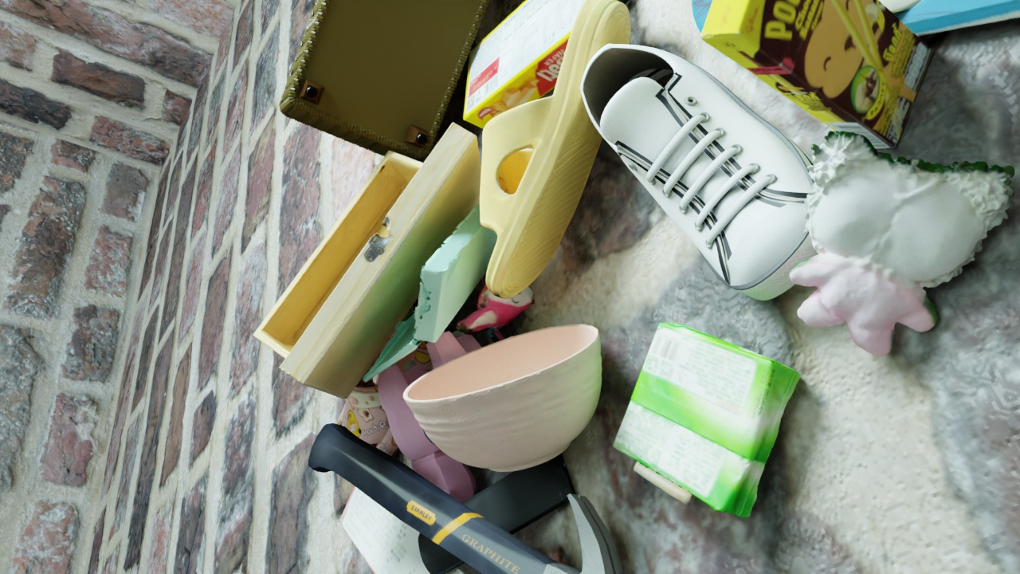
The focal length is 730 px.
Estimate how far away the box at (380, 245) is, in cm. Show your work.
Edge pixels: (474, 133), (295, 380)
True size across the line of sight ≈ 29.4 cm
Apparent size = √((474 - 295)² + (380 - 133)²) = 305 px
Distance from the camera = focal length × true size / apparent size = 730 × 29.4 / 305 = 70.4 cm
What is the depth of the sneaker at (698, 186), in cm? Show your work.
Edge pixels: (597, 54), (792, 285)
True size across the line of sight ≈ 20.2 cm
Apparent size = √((792 - 597)² + (285 - 54)²) = 302 px
Distance from the camera = focal length × true size / apparent size = 730 × 20.2 / 302 = 48.8 cm
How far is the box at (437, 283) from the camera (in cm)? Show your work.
Edge pixels: (479, 220), (363, 380)
True size across the line of sight ≈ 17.6 cm
Apparent size = √((479 - 363)² + (380 - 220)²) = 198 px
Distance from the camera = focal length × true size / apparent size = 730 × 17.6 / 198 = 64.9 cm
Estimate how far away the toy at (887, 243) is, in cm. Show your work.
Edge pixels: (914, 160), (875, 356)
True size across the line of sight ≈ 10.3 cm
Apparent size = √((914 - 875)² + (356 - 160)²) = 200 px
Distance from the camera = focal length × true size / apparent size = 730 × 10.3 / 200 = 37.6 cm
